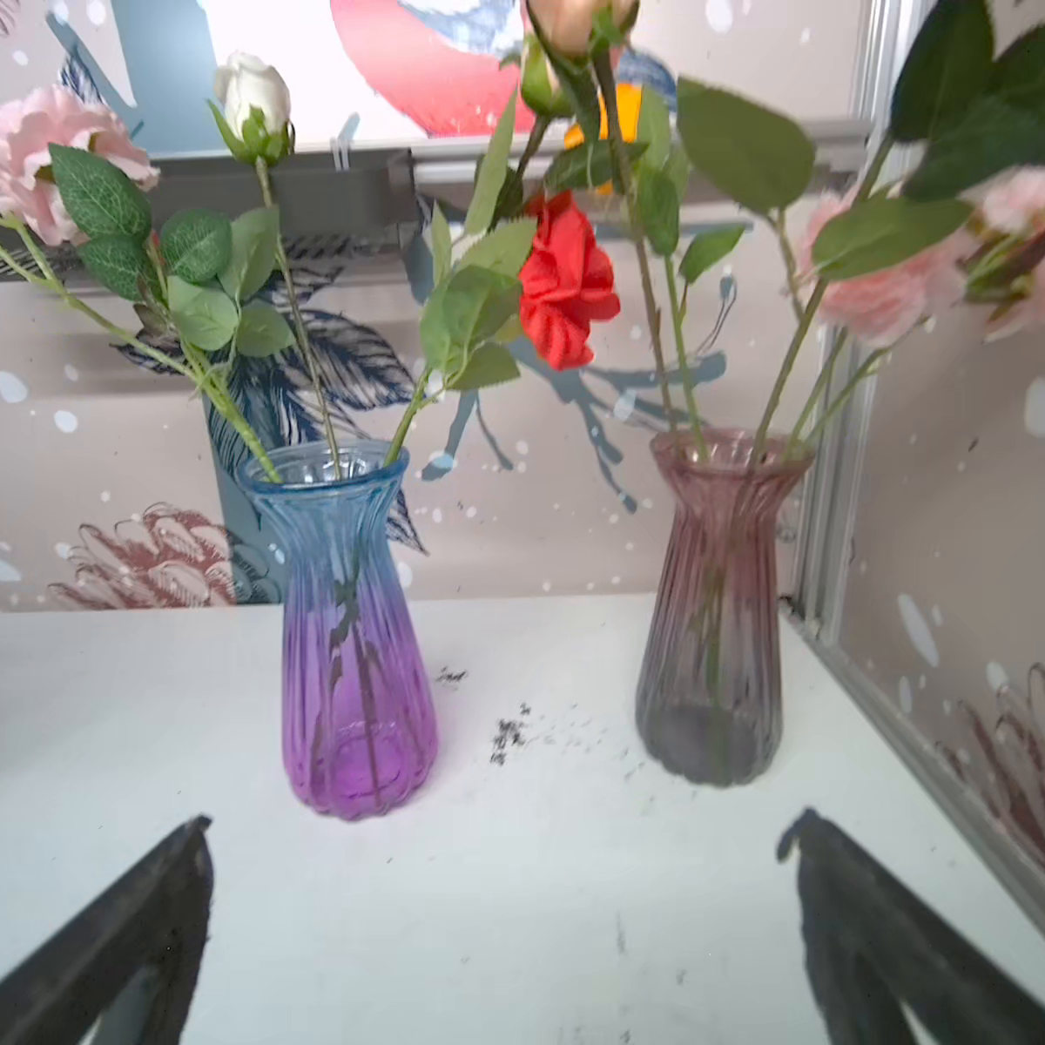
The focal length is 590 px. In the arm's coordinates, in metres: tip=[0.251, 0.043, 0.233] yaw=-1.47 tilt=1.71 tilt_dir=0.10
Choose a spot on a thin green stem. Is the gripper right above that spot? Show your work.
Thin green stem: at (261, 165)
Going straight down, the gripper lands: below the image
Offset right in the image: about -0.156 m
Offset up in the image: about 0.371 m
Image right, in the arm's axes = (cos(yaw), sin(yaw)) = (cos(-1.47), sin(-1.47)) = (0.101, -0.995)
Image up, in the arm's axes = (-sin(yaw), cos(yaw)) = (0.995, 0.101)
Move = offset right * image right + offset up * image up = -0.156 * (0.101, -0.995) + 0.371 * (0.995, 0.101) = (0.353, 0.193) m
New position = tip + move = (0.251, 0.043) + (0.353, 0.193) = (0.604, 0.236) m
Distance to move = sqrt(0.353^2 + 0.193^2) = 0.402 m
Lined up (within 0.02 m)? 0.402 >= 0.02, so no
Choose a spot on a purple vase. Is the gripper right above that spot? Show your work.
Purple vase: at (360, 731)
Going straight down, the gripper lands: below the image
Offset right in the image: about -0.094 m
Offset up in the image: about 0.235 m
Image right, in the arm's axes = (cos(yaw), sin(yaw)) = (cos(-1.47), sin(-1.47)) = (0.101, -0.995)
Image up, in the arm's axes = (-sin(yaw), cos(yaw)) = (0.995, 0.101)
Move = offset right * image right + offset up * image up = -0.094 * (0.101, -0.995) + 0.235 * (0.995, 0.101) = (0.224, 0.117) m
New position = tip + move = (0.251, 0.043) + (0.224, 0.117) = (0.475, 0.160) m
Distance to move = sqrt(0.224^2 + 0.117^2) = 0.253 m
Lined up (within 0.02 m)? 0.253 >= 0.02, so no
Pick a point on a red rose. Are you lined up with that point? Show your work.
Red rose: at (569, 295)
Going straight down, the gripper lands: below the image
Offset right in the image: about 0.038 m
Offset up in the image: about 0.251 m
Image right, in the arm's axes = (cos(yaw), sin(yaw)) = (cos(-1.47), sin(-1.47)) = (0.101, -0.995)
Image up, in the arm's axes = (-sin(yaw), cos(yaw)) = (0.995, 0.101)
Move = offset right * image right + offset up * image up = 0.038 * (0.101, -0.995) + 0.251 * (0.995, 0.101) = (0.254, -0.012) m
New position = tip + move = (0.251, 0.043) + (0.254, -0.012) = (0.505, 0.031) m
Distance to move = sqrt(0.254^2 + (-0.012)^2) = 0.254 m
Lined up (within 0.02 m)? 0.254 >= 0.02, so no
